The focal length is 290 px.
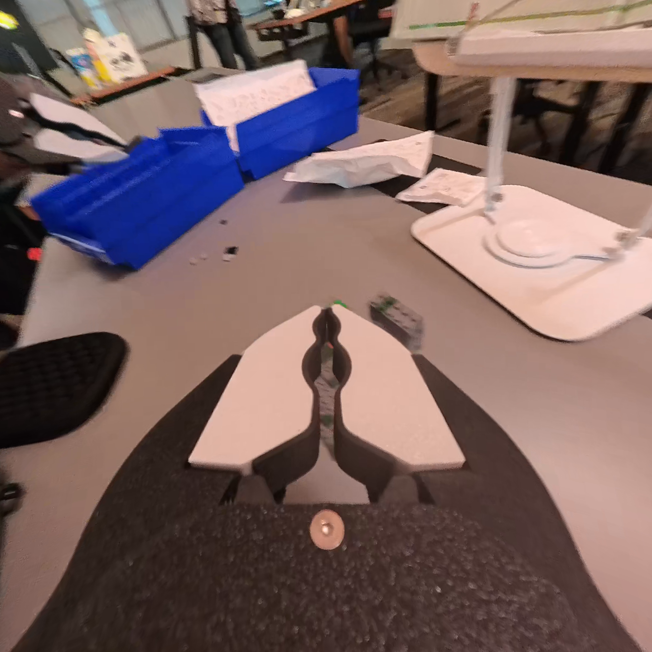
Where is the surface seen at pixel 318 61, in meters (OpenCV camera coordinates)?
(-0.099, -3.491, 3.809)

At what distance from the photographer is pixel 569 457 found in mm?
187

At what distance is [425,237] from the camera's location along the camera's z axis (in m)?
0.354

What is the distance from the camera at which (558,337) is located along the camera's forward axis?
0.777 ft

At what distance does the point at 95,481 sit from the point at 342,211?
1.398ft

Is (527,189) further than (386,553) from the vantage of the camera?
Yes

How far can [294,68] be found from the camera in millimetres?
670

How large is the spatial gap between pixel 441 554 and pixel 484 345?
0.780 ft

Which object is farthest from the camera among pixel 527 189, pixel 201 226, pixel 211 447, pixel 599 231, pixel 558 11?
pixel 201 226

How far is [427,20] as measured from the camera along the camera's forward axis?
257mm

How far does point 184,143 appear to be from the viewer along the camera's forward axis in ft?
1.901

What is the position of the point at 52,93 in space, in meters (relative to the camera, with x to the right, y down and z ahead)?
(-0.329, -0.281, 0.348)

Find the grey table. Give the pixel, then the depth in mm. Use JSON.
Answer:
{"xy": [318, 244], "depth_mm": 399}

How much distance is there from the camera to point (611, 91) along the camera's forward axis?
2070mm

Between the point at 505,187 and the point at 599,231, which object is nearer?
the point at 599,231

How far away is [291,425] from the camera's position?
7.2cm

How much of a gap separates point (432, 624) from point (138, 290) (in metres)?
0.484

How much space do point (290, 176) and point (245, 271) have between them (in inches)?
7.39
